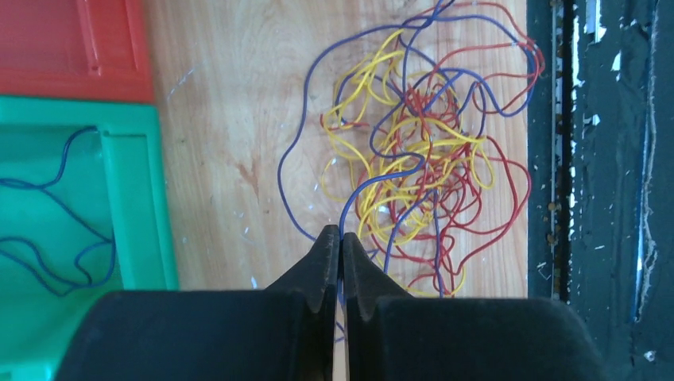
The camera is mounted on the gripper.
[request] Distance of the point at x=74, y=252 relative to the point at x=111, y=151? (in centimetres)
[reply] Approx. 9.1 cm.
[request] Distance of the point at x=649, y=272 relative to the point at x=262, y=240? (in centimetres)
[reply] Approx. 32.3 cm.
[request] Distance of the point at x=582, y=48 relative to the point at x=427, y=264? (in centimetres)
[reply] Approx. 19.7 cm.
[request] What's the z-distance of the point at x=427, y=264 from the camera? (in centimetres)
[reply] Approx. 25.8 cm.
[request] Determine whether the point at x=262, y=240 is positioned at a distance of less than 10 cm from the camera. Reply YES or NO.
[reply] NO.
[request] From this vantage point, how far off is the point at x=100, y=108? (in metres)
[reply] Approx. 0.159 m.
